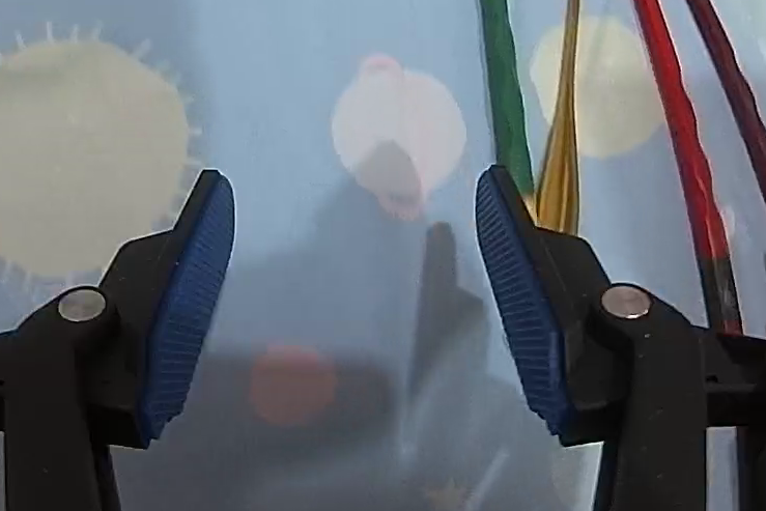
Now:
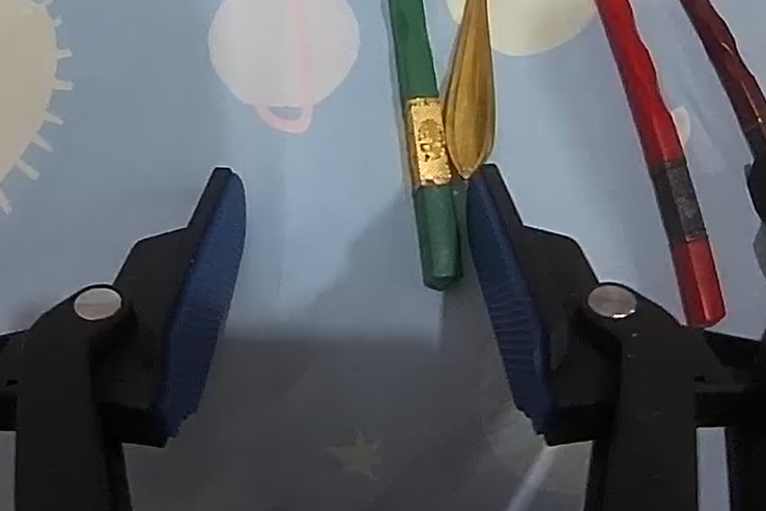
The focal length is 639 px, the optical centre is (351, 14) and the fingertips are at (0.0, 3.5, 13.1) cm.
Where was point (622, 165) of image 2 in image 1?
[677, 260]
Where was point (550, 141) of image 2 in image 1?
[620, 234]
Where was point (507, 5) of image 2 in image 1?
[591, 110]
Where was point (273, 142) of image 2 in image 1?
[388, 226]
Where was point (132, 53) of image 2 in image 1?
[260, 135]
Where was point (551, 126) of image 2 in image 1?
[622, 222]
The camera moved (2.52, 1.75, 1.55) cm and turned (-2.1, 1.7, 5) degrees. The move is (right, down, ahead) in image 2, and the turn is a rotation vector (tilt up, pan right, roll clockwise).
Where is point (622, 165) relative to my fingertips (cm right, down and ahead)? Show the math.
Match in image 1: (677, 260)
Lens distortion: too large to triangulate
Depth ≈ 13.6 cm
Right of the camera ≈ 6.3 cm
Down from the camera ≈ 3.5 cm
From the fingertips = (right, down, depth) - fingertips = (6.3, 3.5, 13.6) - (0.0, 3.5, 13.1) = (6.3, 0.0, 0.5) cm
Between the fingers? no
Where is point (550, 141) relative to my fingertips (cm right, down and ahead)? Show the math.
Match in image 1: (620, 234)
Lens distortion: too large to triangulate
Depth ≈ 13.8 cm
Right of the camera ≈ 4.5 cm
Down from the camera ≈ 2.9 cm
From the fingertips = (right, down, depth) - fingertips = (4.5, 2.9, 13.8) - (0.0, 3.5, 13.1) = (4.5, -0.6, 0.7) cm
Between the fingers? maybe
